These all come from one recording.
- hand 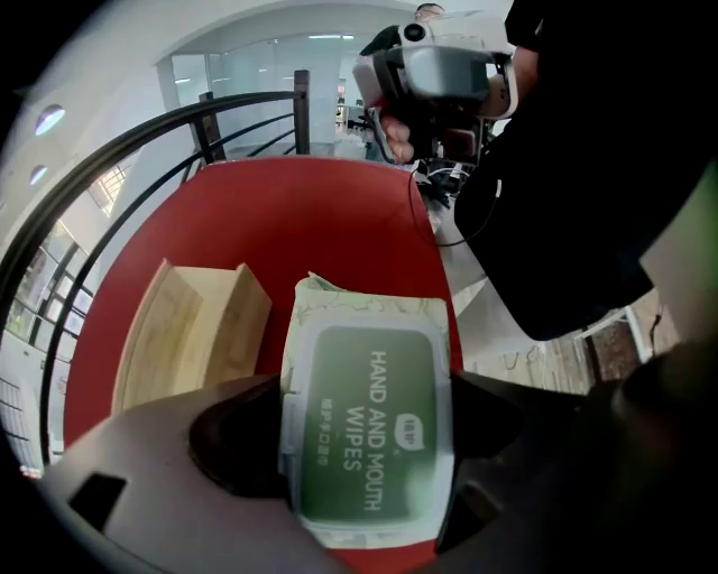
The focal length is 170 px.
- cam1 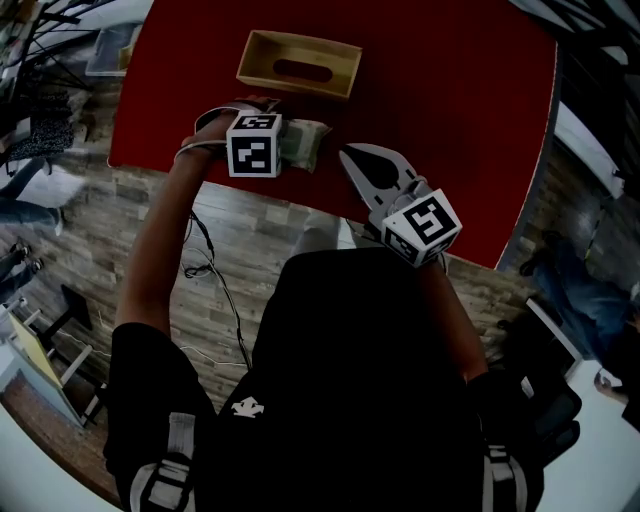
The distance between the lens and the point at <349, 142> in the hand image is one hundred nineteen inches.
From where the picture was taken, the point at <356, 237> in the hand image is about eleven inches away.
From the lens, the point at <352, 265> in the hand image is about ten inches away.
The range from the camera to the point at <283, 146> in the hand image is ninety-nine inches.
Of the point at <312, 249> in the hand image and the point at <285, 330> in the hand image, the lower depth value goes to the point at <285, 330> in the hand image.
